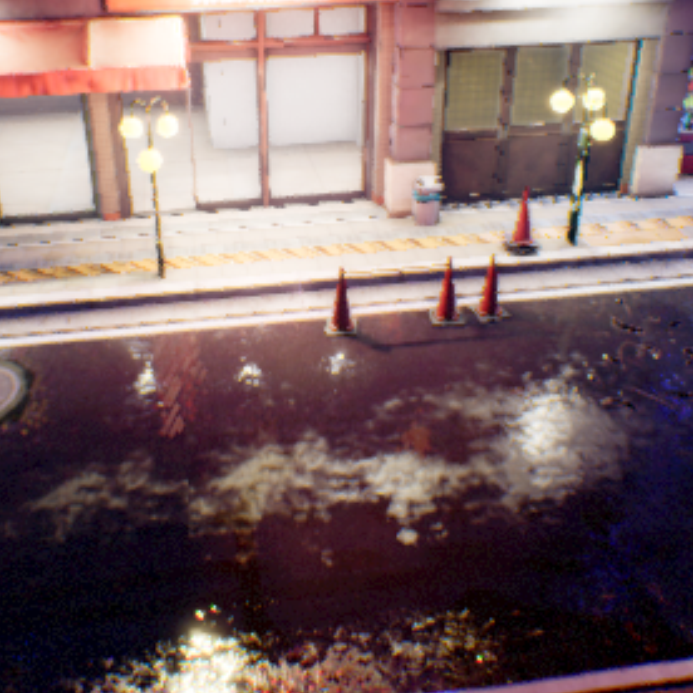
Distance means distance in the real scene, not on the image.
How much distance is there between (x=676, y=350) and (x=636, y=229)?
2.82 meters

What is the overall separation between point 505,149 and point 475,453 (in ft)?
19.1

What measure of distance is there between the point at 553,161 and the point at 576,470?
6122 mm

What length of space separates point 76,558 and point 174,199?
7096mm

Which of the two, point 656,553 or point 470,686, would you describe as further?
point 656,553

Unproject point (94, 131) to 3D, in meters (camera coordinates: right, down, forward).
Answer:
(-3.77, -3.21, 11.29)

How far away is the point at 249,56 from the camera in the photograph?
36.8 ft

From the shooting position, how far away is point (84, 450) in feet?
27.0

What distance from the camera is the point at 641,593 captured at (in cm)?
713

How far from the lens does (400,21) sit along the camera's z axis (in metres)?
10.7

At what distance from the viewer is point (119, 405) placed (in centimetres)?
882

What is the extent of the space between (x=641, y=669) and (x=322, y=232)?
7.12 metres

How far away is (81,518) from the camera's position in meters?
7.52

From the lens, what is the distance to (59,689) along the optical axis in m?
6.22

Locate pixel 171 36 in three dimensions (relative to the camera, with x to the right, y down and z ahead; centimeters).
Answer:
(-234, -416, 1002)

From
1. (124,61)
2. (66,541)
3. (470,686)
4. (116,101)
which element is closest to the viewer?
(470,686)

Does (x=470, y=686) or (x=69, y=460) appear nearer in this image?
(x=470, y=686)

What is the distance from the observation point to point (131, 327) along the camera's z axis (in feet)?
33.1

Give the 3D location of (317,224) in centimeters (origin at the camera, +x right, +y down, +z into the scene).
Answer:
(-47, -193, 1214)

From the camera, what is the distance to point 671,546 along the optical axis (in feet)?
24.8

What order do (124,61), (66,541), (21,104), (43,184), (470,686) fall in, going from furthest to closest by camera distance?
1. (21,104)
2. (43,184)
3. (124,61)
4. (66,541)
5. (470,686)

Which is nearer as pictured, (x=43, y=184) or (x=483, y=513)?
(x=483, y=513)

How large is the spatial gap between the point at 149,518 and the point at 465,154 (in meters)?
7.48
